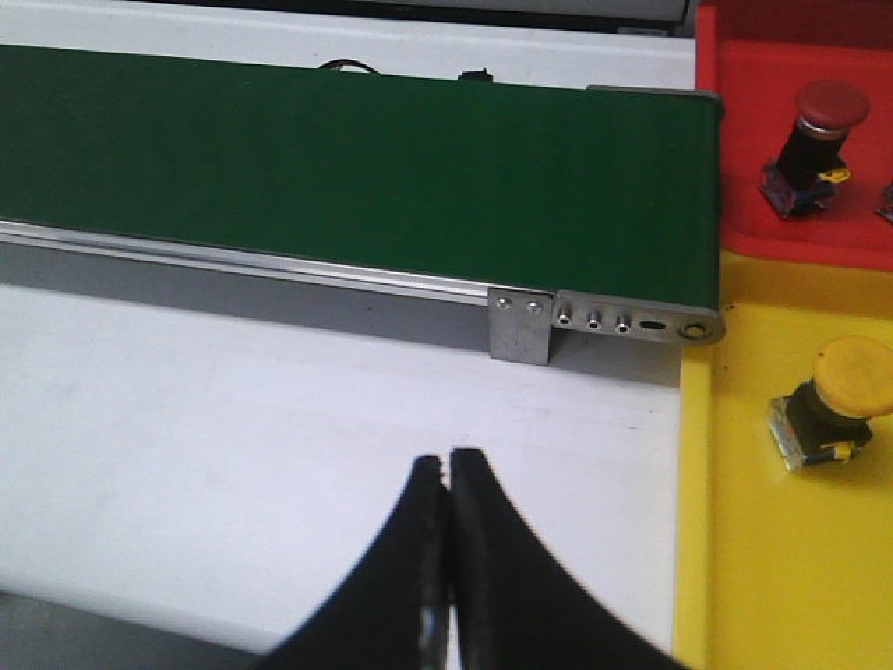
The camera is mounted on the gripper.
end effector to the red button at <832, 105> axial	297 mm.
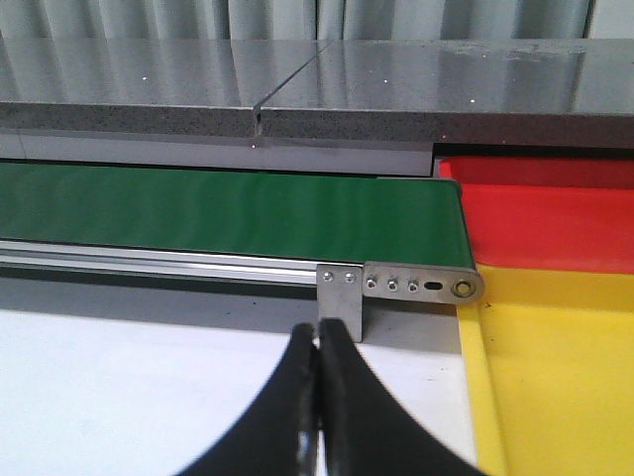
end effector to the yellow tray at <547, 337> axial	217 mm.
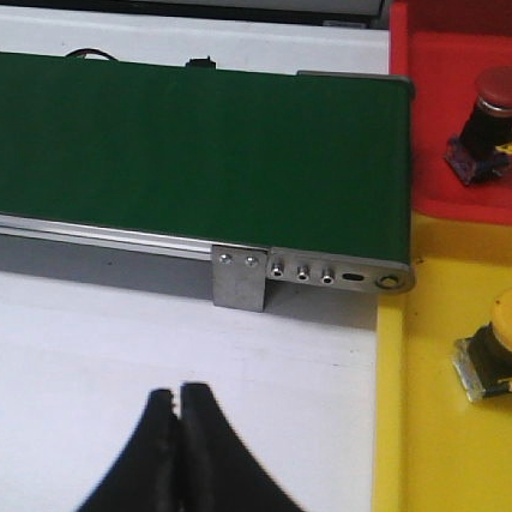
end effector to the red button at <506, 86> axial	298 mm.
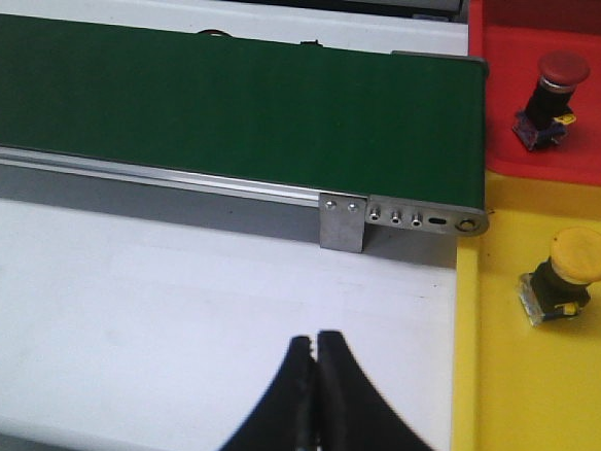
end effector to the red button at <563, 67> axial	318 mm.
